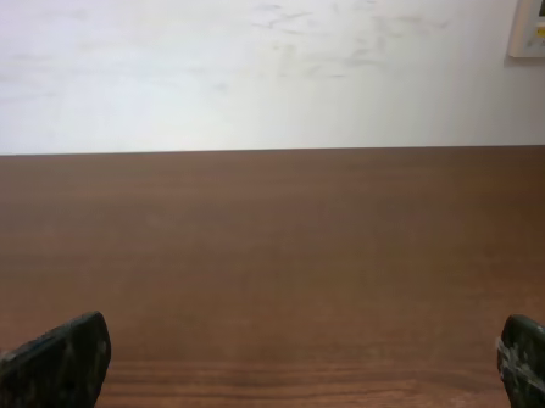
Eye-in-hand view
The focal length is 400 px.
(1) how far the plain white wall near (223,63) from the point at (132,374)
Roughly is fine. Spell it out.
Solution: Four hundred twenty millimetres
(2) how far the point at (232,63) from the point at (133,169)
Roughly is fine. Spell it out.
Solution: Two hundred six millimetres
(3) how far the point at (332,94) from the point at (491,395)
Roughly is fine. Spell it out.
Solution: Four hundred thirty-nine millimetres
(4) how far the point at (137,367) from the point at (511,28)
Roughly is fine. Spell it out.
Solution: Six hundred nine millimetres
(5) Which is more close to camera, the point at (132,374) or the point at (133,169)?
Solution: The point at (132,374)
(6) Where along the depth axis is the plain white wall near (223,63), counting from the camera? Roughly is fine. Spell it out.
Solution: Five hundred sixty-two millimetres
